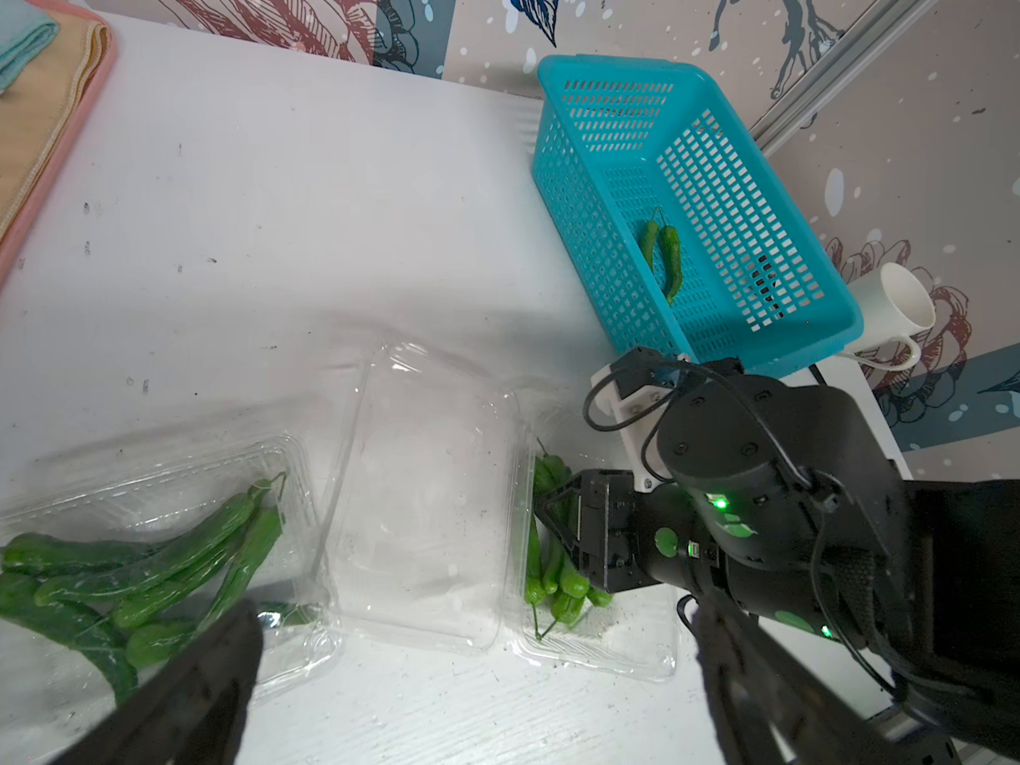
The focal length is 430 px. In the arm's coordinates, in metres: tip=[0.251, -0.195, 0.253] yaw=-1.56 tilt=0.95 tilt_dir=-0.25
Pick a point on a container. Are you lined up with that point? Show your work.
Container: at (15, 694)
Going straight down, the gripper lands at: (355, 596)
Offset right in the picture: about -0.177 m
Offset up in the picture: about -0.044 m
Picture right, in the arm's axes = (cos(yaw), sin(yaw)) = (cos(-1.56), sin(-1.56)) = (0.011, -1.000)
Picture up, in the arm's axes = (-sin(yaw), cos(yaw)) = (1.000, 0.011)
Move = offset right * picture right + offset up * picture up = -0.177 * (0.011, -1.000) + (-0.044) * (1.000, 0.011) = (-0.046, 0.177) m
Target = tip + move = (0.251, -0.195) + (-0.046, 0.177) = (0.205, -0.018) m
Distance to move = sqrt((-0.046)^2 + 0.177^2) = 0.183 m
Lined up (within 0.02 m)? 0.183 >= 0.02, so no
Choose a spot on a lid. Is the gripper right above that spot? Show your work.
Lid: at (419, 537)
Going straight down, the gripper lands at: (355, 596)
Offset right in the picture: about 0.043 m
Offset up in the picture: about 0.038 m
Picture right, in the arm's axes = (cos(yaw), sin(yaw)) = (cos(-1.56), sin(-1.56)) = (0.011, -1.000)
Picture up, in the arm's axes = (-sin(yaw), cos(yaw)) = (1.000, 0.011)
Move = offset right * picture right + offset up * picture up = 0.043 * (0.011, -1.000) + 0.038 * (1.000, 0.011) = (0.038, -0.043) m
Target = tip + move = (0.251, -0.195) + (0.038, -0.043) = (0.289, -0.238) m
Distance to move = sqrt(0.038^2 + (-0.043)^2) = 0.057 m
Lined up (within 0.02 m)? 0.057 >= 0.02, so no
